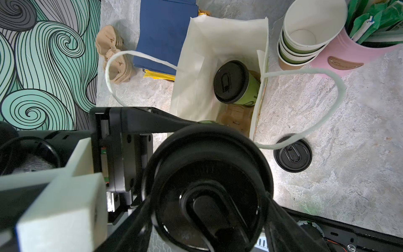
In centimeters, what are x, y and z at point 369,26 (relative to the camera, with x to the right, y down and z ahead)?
(20.5, -11.7, 17.9)

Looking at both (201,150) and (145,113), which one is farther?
(145,113)

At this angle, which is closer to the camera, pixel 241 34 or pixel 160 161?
pixel 160 161

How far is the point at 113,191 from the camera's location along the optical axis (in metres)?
0.122

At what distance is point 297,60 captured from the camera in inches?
11.68

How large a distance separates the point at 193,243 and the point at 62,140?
0.144 m

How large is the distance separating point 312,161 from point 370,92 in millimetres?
201

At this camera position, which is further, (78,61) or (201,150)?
(78,61)

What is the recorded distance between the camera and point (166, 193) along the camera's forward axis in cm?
8.4

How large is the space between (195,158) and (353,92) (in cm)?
46.5

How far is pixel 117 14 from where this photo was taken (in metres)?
0.621

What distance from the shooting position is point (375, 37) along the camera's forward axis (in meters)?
0.214

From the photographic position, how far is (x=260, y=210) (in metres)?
0.083

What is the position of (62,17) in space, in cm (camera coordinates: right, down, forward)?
(-58.9, -40.4, 57.4)

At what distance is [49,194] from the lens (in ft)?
0.184

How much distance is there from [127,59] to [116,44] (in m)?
0.070

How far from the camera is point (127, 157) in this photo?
0.413 feet
